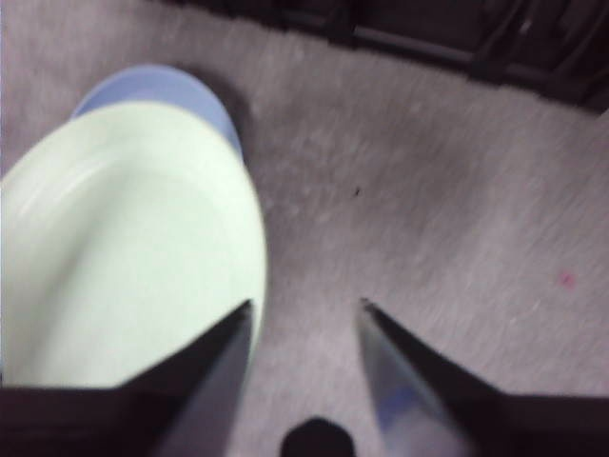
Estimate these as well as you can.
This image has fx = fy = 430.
If the robot was trying to centre the blue plate located at (153, 83), did its aim overshoot to the right?
=> yes
If the green plate located at (134, 245) were dragged vertically to the bottom of the photo, would the bottom-right quarter contain it?
=> no
Would rotating the camera to the right push the green plate located at (134, 245) further from the centre of view?
=> yes
